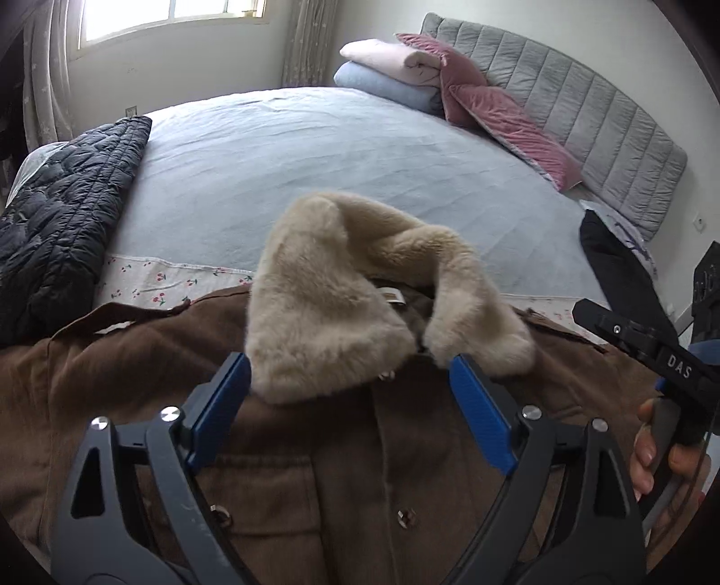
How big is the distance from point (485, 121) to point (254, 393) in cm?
122.8

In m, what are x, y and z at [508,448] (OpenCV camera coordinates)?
(0.048, 0.049, 0.063)

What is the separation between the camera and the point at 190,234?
28.4 cm

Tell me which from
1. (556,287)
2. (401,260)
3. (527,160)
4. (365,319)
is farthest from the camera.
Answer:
(527,160)

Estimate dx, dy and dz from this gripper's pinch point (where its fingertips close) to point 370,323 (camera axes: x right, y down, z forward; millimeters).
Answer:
(13, -10, 51)

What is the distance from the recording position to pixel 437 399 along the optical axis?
0.18 metres

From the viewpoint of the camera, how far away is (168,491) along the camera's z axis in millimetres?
40

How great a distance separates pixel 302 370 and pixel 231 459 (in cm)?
7.2

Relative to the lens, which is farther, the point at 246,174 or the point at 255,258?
the point at 246,174

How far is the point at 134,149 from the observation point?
1.162 ft

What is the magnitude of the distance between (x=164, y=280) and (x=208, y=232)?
0.08 meters

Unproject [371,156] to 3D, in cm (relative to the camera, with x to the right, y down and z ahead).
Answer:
(4.4, -26.6, 52.7)

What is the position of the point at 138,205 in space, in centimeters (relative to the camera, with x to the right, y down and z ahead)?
(-31.1, -11.7, 30.7)

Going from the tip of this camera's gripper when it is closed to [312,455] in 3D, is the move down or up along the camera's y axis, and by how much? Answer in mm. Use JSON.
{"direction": "down", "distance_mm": 65}

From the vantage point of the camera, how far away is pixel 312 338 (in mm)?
174

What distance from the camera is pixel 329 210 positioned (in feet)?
0.73

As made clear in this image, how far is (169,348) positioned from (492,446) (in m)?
0.19

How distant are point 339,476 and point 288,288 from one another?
128 mm

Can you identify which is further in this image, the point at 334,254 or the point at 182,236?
the point at 182,236

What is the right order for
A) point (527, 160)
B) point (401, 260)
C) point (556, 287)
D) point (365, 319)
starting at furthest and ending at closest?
point (527, 160) → point (556, 287) → point (401, 260) → point (365, 319)

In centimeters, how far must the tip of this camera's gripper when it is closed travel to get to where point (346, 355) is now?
3.6

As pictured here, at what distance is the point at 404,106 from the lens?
1.02m

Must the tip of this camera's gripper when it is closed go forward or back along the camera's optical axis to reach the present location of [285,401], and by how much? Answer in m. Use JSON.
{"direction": "forward", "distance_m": 0.029}

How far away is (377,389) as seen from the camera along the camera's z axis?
0.18 m

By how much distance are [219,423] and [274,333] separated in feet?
0.31

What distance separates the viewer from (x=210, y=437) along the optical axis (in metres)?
0.07

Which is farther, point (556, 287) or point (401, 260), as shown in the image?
point (556, 287)
